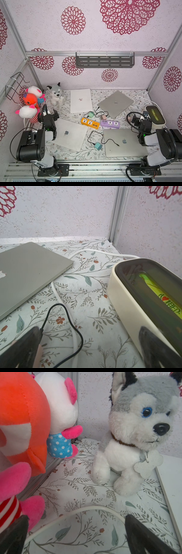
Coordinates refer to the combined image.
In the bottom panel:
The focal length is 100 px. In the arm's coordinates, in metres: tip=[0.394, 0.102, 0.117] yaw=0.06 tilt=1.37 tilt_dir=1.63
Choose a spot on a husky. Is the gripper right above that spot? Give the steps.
Husky: pixel (137, 435)
Going straight down, the gripper lands at: (78, 552)
Gap right in the image ~ 0.089 m
Gap up in the image ~ 0.101 m
Image right, in the arm's axes = (cos(yaw), sin(yaw)) = (cos(0.06), sin(0.06)) = (0.998, 0.060)
Image up, in the arm's axes = (-sin(yaw), cos(yaw)) = (-0.060, 0.998)
Move = gap right * image right + gap up * image up = 0.089 * (0.998, 0.060) + 0.101 * (-0.060, 0.998) = (0.083, 0.106) m
Target = tip + move = (0.394, 0.102) + (0.083, 0.106) = (0.477, 0.208) m
Distance to move = sqrt(0.083**2 + 0.106**2) = 0.135 m
Lined up (within 0.02 m)? 0.135 >= 0.02, so no
